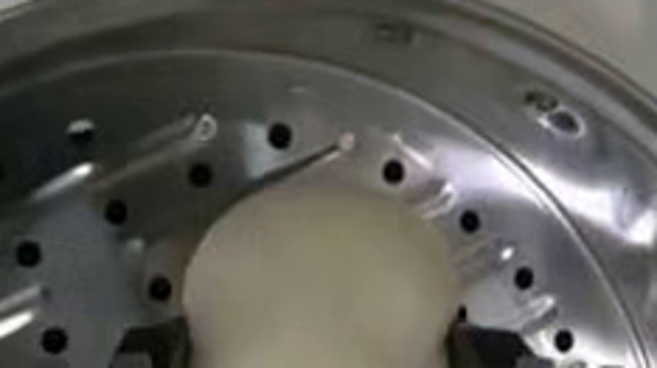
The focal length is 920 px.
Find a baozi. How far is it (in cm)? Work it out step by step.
Pixel: (318, 293)
Edges: (183, 300), (456, 300)
Apparent size = 456 - 183 = 273 px
Actual size ≈ 6.5 cm
Distance from the camera = focal length * actual size / apparent size = 920 * 6.5 / 273 = 21.9 cm
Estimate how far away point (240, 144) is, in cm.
24.9
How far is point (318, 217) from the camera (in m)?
0.223
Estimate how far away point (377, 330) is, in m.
0.213
